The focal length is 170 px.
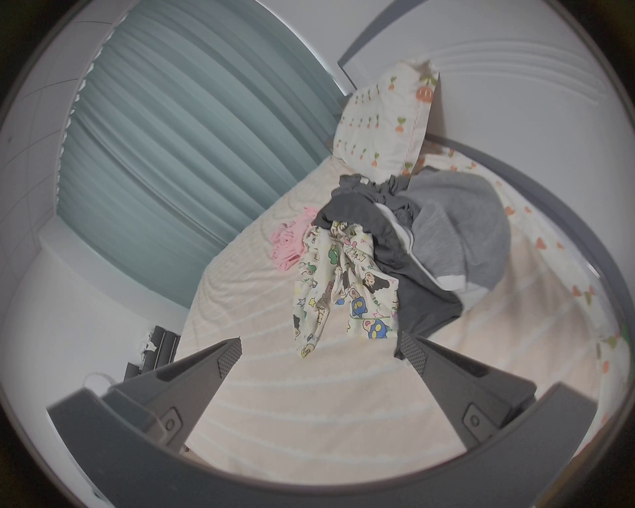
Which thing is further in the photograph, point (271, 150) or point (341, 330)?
point (271, 150)

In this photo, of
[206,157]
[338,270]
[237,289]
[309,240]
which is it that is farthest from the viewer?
[206,157]

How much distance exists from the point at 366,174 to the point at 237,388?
81.6 cm

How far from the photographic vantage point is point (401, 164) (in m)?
0.425

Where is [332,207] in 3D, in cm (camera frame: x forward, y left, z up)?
(41.1, -3.7, 11.5)

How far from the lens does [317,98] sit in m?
1.042

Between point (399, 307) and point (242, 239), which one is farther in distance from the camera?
point (242, 239)

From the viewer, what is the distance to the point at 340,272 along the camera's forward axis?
40.0cm

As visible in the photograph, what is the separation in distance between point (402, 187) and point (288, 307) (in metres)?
0.469

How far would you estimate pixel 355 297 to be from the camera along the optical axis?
0.357m

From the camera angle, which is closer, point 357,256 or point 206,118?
point 357,256

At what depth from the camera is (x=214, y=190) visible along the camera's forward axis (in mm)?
1314

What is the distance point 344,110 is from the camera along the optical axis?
736mm

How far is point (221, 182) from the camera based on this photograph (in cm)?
128.2

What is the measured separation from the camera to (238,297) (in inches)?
29.09

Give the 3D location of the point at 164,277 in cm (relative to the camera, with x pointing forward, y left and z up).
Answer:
(183.4, 207.6, -31.2)

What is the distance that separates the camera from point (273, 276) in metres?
0.648

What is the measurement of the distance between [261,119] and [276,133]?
0.153 meters

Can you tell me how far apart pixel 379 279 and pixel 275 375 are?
34.9 cm

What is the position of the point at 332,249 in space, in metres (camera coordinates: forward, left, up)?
(0.400, -0.036, 0.012)

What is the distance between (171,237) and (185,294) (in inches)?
41.89

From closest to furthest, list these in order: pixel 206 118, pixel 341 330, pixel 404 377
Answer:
pixel 404 377 → pixel 341 330 → pixel 206 118

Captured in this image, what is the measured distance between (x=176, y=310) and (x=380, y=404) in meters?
3.098
